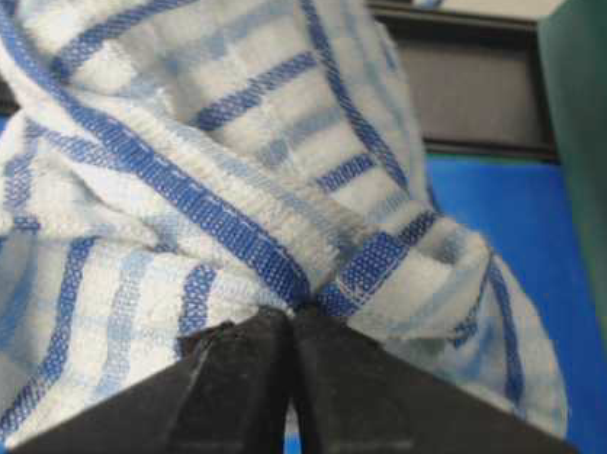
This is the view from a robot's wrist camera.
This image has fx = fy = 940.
I want to know how far the point at column 506, row 87 is from the camera.
84.2 centimetres
What distance is the point at column 604, row 47 from the camera at?
73.4 centimetres
Find the distance between the point at column 488, row 218 and the camera.
74.9 centimetres
